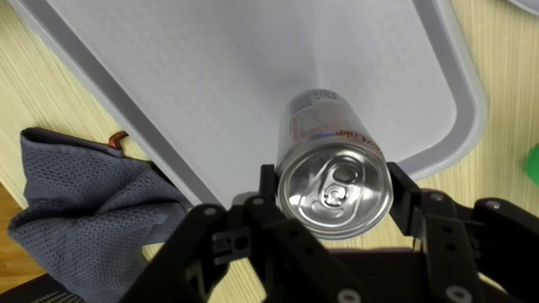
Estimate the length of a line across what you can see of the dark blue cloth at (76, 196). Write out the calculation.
Real span ≈ 16.7 cm
Opposite edges: (22, 154), (142, 247)
Span in the image = √((142 − 22)² + (247 − 154)²) = 152 px
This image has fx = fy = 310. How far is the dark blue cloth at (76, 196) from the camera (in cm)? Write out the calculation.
Distance = focal length × real span ÷ span in the image = 310 × 16.7 ÷ 152 = 34.1 cm
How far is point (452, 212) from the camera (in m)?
0.111
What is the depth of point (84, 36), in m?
0.285
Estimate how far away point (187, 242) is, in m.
0.098
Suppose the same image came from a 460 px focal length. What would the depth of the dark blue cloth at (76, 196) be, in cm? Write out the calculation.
Distance = focal length × real span ÷ span in the image = 460 × 16.7 ÷ 152 = 50.5 cm
